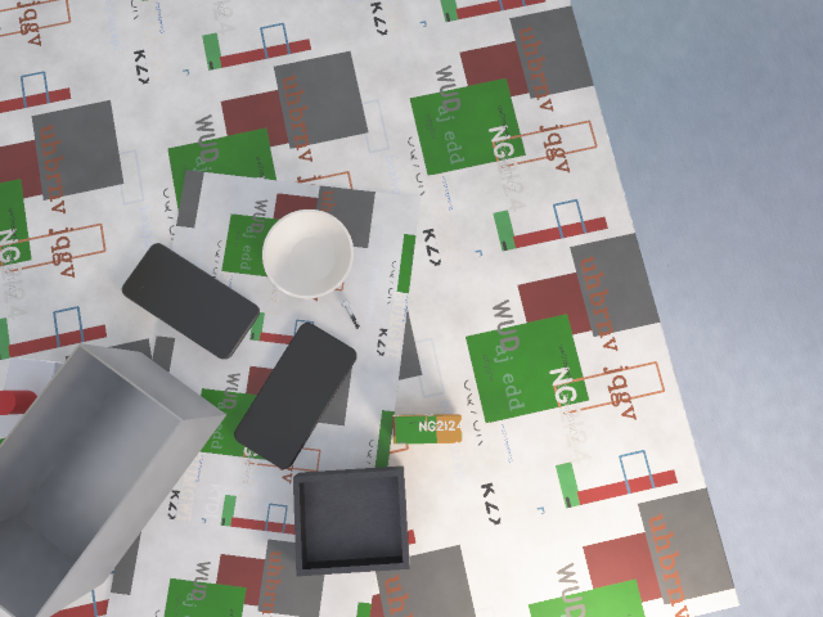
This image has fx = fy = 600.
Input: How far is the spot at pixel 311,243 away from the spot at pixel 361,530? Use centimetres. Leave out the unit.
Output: 32.1
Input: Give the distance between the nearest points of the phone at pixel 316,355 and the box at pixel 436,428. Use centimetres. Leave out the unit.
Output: 6.8
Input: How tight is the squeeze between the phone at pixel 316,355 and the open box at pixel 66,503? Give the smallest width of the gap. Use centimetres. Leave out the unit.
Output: 1.9
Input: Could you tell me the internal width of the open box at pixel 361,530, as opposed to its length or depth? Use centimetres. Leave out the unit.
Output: 8.6
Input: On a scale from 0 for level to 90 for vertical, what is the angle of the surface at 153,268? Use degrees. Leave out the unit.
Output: 0
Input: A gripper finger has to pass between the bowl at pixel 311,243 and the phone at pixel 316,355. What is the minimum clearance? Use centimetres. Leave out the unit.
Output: 3.1
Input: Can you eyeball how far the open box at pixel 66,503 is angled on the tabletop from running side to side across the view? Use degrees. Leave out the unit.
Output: 55
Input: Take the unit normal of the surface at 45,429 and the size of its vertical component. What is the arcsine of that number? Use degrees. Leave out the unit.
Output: 0
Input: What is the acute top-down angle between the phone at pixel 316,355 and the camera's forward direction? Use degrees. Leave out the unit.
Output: 31
